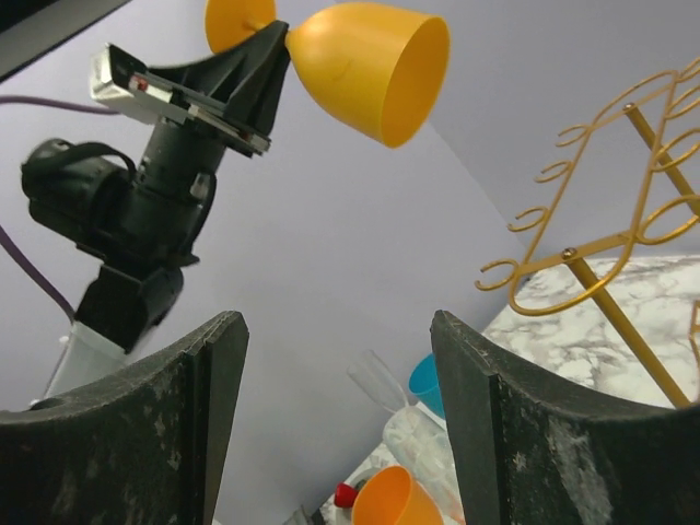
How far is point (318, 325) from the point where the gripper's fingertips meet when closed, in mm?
708

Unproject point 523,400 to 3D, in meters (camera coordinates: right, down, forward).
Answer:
(0.028, 0.023, 0.071)

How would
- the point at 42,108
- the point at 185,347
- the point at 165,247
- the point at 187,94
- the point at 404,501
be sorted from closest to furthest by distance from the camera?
the point at 185,347 < the point at 187,94 < the point at 165,247 < the point at 404,501 < the point at 42,108

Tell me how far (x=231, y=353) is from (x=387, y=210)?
2.590 feet

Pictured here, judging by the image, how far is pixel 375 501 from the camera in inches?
19.25

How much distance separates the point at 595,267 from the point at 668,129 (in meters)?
0.315

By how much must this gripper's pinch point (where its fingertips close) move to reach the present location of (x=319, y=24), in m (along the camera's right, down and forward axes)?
(-0.016, -0.174, 0.124)

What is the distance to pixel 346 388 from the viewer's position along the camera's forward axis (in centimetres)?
86.3

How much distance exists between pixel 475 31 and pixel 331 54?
0.529 meters

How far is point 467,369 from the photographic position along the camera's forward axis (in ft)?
0.330

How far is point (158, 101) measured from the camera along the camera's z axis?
31.9cm

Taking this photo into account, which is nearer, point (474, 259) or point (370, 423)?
point (370, 423)

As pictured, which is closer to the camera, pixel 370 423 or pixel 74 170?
pixel 74 170

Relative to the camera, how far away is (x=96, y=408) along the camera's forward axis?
0.224 feet

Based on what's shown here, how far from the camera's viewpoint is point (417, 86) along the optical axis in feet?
0.905

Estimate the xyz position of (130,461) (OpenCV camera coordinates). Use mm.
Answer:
(-39, 34, 74)

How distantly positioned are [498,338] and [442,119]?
1.536 feet

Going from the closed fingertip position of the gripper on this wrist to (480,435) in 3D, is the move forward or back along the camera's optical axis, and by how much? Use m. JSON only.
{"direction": "back", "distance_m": 0.059}

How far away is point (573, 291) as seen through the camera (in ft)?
2.650

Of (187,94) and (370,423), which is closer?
(187,94)

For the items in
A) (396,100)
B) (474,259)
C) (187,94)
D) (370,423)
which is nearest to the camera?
(396,100)

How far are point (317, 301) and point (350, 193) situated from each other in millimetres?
229

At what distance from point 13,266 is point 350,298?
58.3cm

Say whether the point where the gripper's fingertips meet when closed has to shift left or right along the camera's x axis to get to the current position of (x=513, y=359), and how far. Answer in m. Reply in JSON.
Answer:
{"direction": "right", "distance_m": 0.042}

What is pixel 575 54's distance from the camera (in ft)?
1.932

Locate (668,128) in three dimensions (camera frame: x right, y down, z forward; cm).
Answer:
(42.5, -18.5, 57.0)

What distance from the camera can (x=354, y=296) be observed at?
2.863 feet
